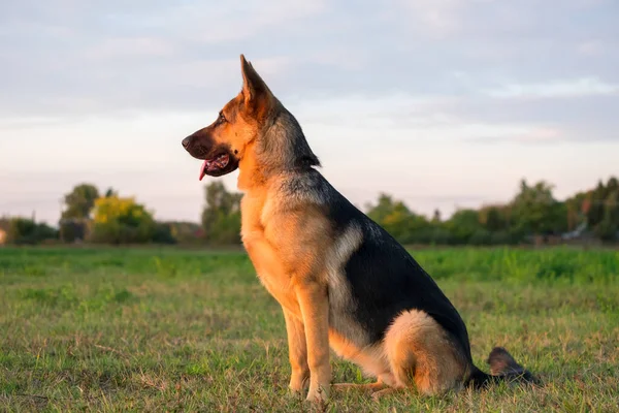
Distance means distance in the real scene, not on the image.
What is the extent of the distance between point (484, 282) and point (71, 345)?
9.50 metres

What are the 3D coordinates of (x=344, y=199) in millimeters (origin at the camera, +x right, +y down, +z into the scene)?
(264, -51, 4992)

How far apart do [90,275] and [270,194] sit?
1344 centimetres

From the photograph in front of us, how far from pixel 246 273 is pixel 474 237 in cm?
3004

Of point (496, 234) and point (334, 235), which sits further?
point (496, 234)

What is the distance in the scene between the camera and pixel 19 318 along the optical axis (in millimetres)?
8695

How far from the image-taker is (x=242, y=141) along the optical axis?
16.6 ft

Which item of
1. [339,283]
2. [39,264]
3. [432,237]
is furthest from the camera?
[432,237]

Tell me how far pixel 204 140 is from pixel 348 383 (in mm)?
2280

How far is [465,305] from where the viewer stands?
1078cm

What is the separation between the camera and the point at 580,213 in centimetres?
5347

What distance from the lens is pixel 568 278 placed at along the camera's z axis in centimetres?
1397

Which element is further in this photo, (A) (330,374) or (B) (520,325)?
(B) (520,325)

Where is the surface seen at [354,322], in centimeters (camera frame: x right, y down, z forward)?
(33, 85, 480)

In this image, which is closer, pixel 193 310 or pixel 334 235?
pixel 334 235

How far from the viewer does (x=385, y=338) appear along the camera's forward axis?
4.78m

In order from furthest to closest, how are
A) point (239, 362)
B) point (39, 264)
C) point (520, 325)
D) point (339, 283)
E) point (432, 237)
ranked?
point (432, 237) → point (39, 264) → point (520, 325) → point (239, 362) → point (339, 283)

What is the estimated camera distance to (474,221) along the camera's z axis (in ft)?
155

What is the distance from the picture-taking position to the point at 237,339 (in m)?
7.79

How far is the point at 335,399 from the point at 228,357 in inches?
66.9

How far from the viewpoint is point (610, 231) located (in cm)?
4944

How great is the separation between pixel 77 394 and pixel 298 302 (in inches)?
73.0

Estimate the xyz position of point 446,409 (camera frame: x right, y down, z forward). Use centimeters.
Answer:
(92, 136, 439)
